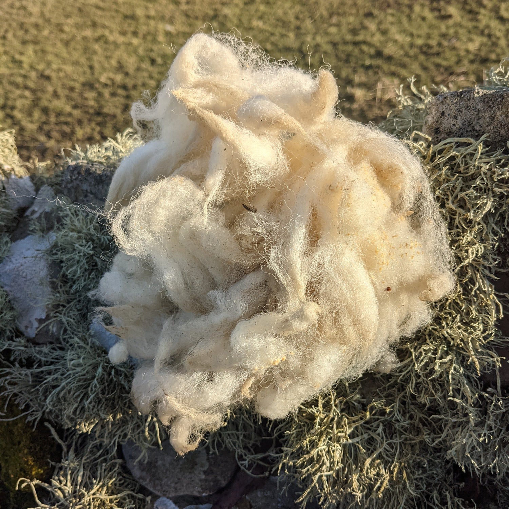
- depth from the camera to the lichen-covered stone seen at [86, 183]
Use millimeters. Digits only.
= 386
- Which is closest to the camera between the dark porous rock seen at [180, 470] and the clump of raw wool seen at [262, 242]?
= clump of raw wool
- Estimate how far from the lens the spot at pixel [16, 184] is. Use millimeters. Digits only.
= 413
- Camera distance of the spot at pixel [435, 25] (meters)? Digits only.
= 0.510
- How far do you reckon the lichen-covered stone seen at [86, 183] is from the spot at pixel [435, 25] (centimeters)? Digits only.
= 36.7
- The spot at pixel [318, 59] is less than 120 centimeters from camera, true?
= yep
